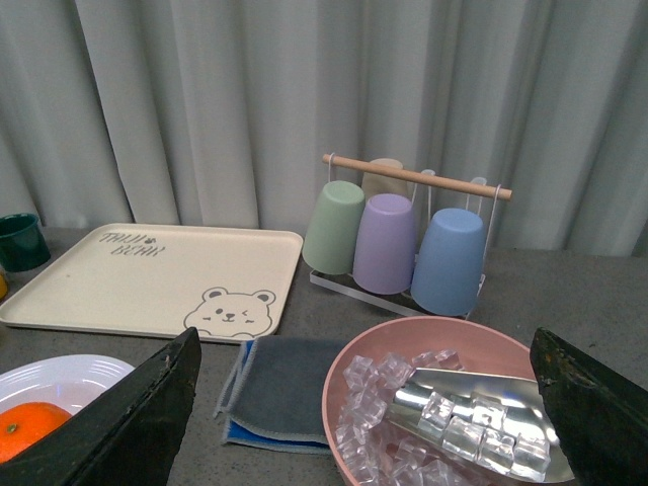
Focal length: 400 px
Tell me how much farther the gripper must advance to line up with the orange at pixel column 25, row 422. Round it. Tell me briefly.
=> About 14 cm, forward only.
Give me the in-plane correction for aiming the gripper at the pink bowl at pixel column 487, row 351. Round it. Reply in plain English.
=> 14 cm right and 20 cm down to line up with the pink bowl at pixel column 487, row 351.
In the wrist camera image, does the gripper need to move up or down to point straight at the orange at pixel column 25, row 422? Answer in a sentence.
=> Go down to aim at the orange at pixel column 25, row 422.
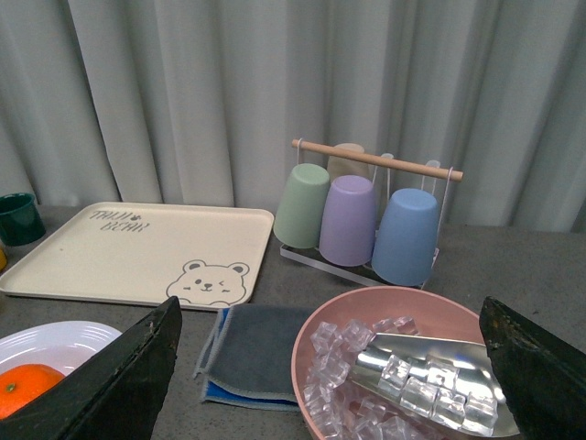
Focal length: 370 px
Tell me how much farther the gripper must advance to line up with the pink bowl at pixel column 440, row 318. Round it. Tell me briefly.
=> About 20 cm, forward only.
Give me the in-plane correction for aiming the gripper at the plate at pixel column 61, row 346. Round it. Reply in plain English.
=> 28 cm left and 26 cm down to line up with the plate at pixel column 61, row 346.
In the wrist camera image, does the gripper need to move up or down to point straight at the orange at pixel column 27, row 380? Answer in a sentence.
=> Go down to aim at the orange at pixel column 27, row 380.
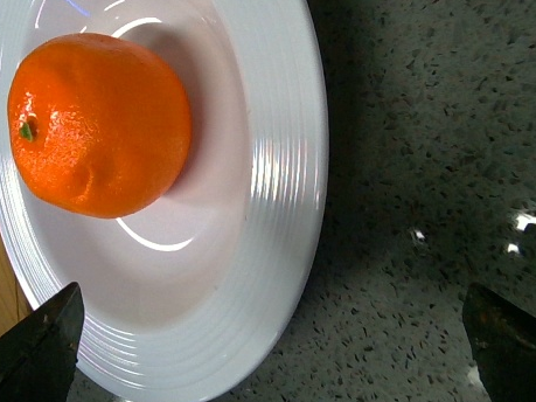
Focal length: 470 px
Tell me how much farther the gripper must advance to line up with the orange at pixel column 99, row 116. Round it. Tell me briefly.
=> About 7 cm, forward only.
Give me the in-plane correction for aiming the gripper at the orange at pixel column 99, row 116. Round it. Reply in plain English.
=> 5 cm left and 1 cm up to line up with the orange at pixel column 99, row 116.
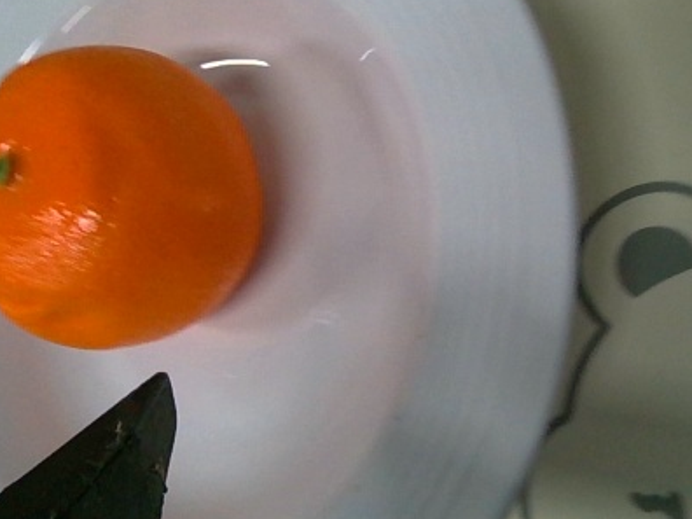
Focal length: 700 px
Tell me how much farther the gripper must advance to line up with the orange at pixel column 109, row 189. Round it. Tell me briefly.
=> About 6 cm, forward only.
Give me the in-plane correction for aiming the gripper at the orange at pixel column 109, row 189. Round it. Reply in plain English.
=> 7 cm left and 1 cm up to line up with the orange at pixel column 109, row 189.
